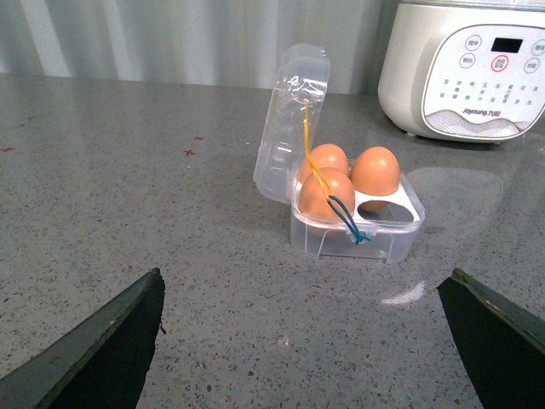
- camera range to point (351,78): 68.2 centimetres
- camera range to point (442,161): 42.0 centimetres
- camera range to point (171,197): 31.5 centimetres
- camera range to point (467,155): 43.9 centimetres
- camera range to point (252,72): 68.1 centimetres
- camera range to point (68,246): 25.0 centimetres
